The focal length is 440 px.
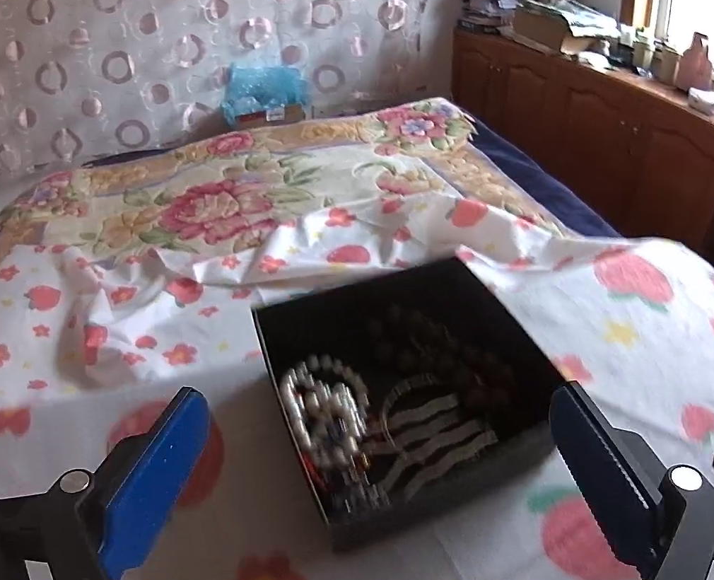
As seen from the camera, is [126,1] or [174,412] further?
[126,1]

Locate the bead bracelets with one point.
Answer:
(325, 409)

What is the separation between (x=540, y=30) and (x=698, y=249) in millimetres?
1039

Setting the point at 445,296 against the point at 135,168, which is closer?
the point at 445,296

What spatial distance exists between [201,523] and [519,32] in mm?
1959

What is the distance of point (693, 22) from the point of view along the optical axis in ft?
3.778

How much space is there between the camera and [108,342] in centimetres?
56.6

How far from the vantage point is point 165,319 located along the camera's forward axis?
2.185 ft

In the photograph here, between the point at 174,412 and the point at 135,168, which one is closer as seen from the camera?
the point at 174,412

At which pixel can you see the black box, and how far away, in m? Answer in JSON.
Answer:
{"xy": [403, 402], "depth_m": 0.237}

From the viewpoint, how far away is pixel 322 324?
0.822 ft

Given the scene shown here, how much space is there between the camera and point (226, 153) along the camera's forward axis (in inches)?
45.44

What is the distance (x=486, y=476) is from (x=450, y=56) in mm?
2242

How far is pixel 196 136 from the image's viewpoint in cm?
181.0

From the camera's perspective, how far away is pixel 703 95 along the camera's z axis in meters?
0.906

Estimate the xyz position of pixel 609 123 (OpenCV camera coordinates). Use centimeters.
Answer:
(87.4, -57.2, 124.5)

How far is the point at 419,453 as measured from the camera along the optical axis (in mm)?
210

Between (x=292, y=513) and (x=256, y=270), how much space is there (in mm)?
597

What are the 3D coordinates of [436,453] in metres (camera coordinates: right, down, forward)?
(0.040, 0.084, 0.209)
